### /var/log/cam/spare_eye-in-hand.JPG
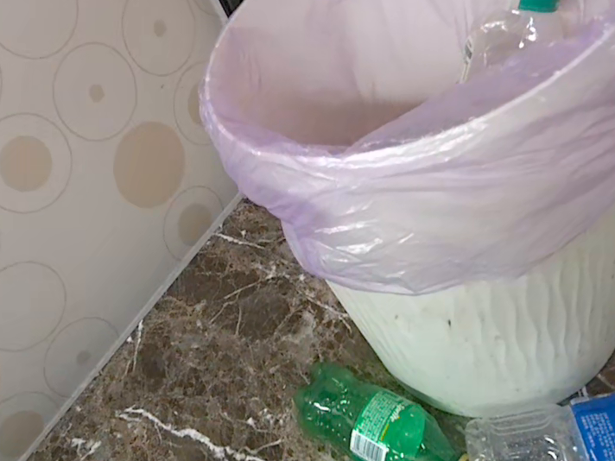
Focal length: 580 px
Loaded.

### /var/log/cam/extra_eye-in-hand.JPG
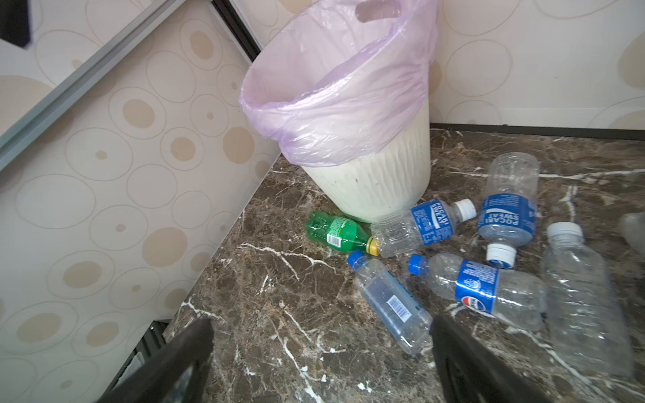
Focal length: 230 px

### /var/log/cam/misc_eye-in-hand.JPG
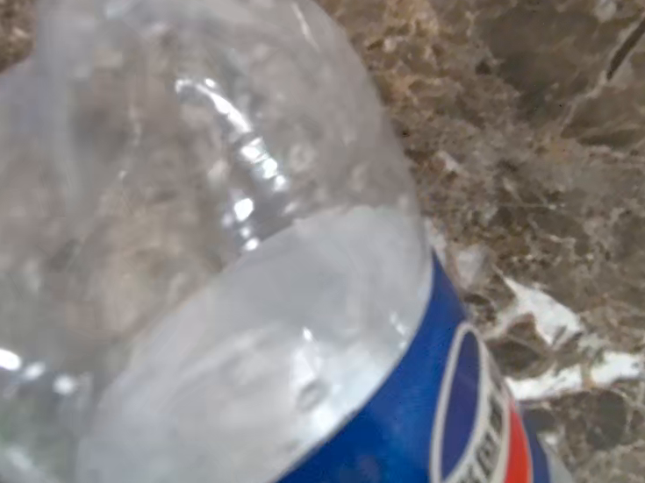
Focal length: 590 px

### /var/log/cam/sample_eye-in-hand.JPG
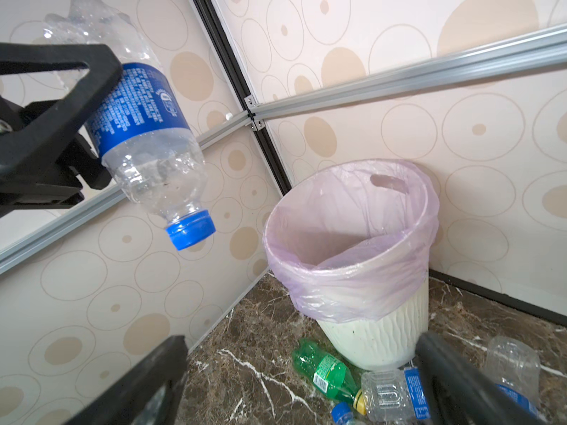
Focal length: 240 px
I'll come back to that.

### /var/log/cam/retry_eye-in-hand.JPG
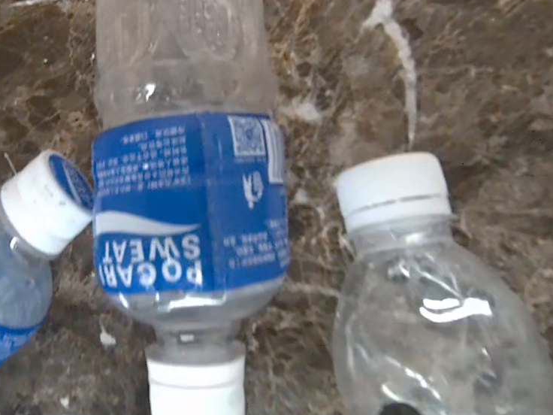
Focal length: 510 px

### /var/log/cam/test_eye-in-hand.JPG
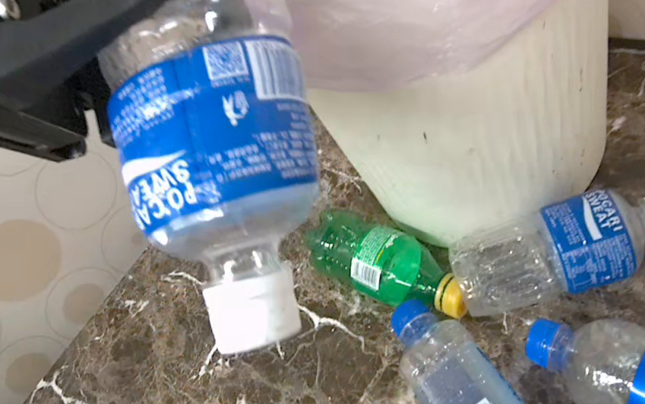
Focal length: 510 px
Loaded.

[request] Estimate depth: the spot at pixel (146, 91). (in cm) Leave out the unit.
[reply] 15.8
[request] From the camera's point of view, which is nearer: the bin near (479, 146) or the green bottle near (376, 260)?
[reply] bin
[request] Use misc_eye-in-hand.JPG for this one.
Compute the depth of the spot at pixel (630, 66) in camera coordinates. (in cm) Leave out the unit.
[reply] 12.6
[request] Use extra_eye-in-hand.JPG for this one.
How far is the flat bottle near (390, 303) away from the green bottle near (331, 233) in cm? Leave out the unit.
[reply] 15.2
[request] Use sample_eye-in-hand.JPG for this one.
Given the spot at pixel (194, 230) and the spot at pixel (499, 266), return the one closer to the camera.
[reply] spot at pixel (194, 230)
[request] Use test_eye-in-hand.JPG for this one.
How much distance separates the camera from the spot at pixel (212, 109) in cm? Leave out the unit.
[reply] 15.5
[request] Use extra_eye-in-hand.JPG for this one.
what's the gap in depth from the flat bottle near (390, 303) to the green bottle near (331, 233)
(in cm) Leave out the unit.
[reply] 10.3
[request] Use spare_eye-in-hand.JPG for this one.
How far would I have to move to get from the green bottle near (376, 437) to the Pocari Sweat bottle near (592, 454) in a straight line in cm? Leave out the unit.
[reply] 14.4
